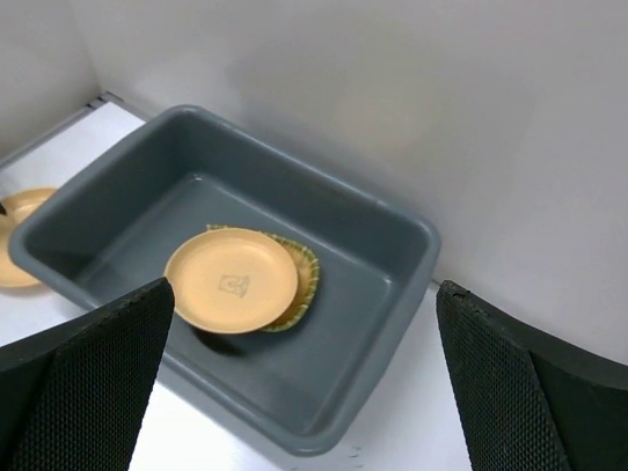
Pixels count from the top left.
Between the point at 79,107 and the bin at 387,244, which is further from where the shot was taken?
point at 79,107
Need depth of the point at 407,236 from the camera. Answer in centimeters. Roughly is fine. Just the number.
68
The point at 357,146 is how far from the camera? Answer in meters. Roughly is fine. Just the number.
0.69
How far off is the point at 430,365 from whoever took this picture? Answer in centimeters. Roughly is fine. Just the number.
70
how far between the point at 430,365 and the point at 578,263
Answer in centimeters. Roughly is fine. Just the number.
26
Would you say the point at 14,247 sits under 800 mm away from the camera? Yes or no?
Yes
